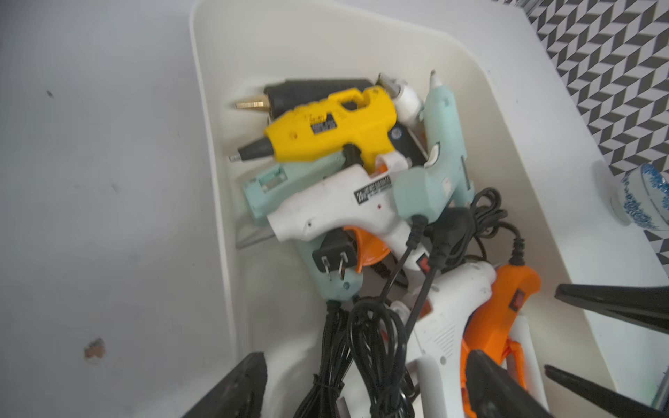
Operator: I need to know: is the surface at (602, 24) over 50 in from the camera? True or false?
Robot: False
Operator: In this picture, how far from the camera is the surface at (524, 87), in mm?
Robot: 449 mm
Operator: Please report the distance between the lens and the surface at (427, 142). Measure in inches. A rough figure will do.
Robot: 8 in
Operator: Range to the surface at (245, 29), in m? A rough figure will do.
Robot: 0.17 m
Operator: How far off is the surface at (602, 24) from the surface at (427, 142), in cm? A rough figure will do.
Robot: 65 cm
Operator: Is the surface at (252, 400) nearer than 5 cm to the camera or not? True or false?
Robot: False
